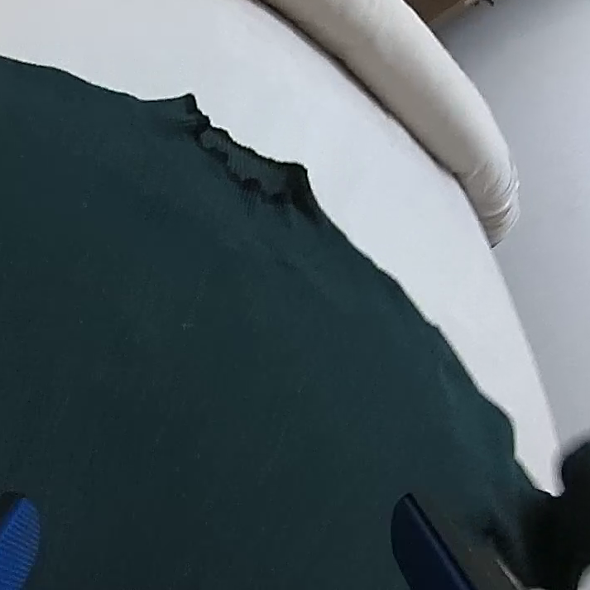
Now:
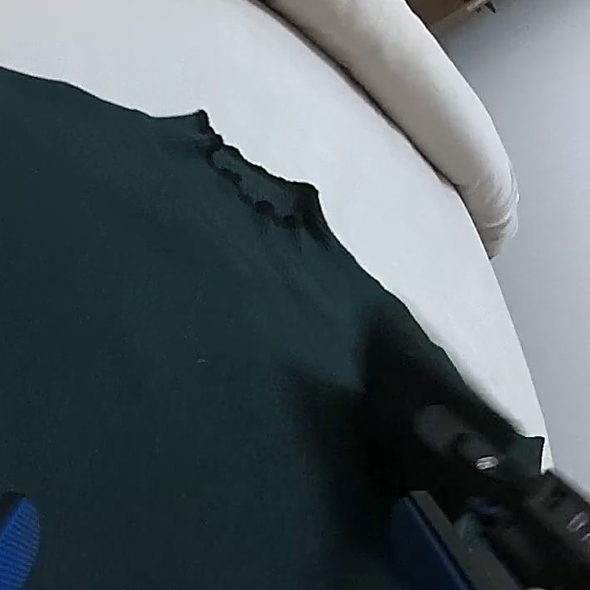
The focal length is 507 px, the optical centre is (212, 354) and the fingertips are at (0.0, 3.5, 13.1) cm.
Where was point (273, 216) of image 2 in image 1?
[261, 193]
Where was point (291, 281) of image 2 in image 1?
[281, 257]
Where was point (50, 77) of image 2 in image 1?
[41, 63]
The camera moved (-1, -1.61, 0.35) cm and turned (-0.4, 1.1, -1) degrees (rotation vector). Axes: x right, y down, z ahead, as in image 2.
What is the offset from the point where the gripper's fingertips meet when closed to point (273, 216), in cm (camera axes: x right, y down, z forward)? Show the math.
In image 1: (261, 193)
Lens distortion: small
With the camera's turn undone = (261, 193) rotated by (0.4, -1.1, 1) degrees = (254, 190)
Disparity in y = 190 - 216 = -26 px
Pixels from centre = 190 - 354 = -164 px
Depth = (focal length · move down - pixels from centre · move ahead) / disparity = (507 · (-1.61) - (-164) · 0.35) / (-26) = (-816.27 - (-57.4)) / (-26) = -758.87 / (-26) = 29.2 cm
Right of the camera ≈ 3.6 cm
Down from the camera ≈ -8.2 cm
Offset = (right, down, depth) - fingertips = (3.6, -8.2, 29.2) - (0.0, 3.5, 13.1) = (3.6, -11.7, 16.1) cm
Would the fingertips close on that exact spot? no
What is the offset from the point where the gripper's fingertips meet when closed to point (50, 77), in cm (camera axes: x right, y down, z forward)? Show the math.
In image 1: (41, 63)
Lens distortion: too large to triangulate
Depth by eye ≈ 22.9 cm
Right of the camera ≈ -8.6 cm
Down from the camera ≈ -14.6 cm
Offset = (right, down, depth) - fingertips = (-8.6, -14.6, 22.9) - (0.0, 3.5, 13.1) = (-8.6, -18.1, 9.8) cm
Would the fingertips close on that exact spot? no
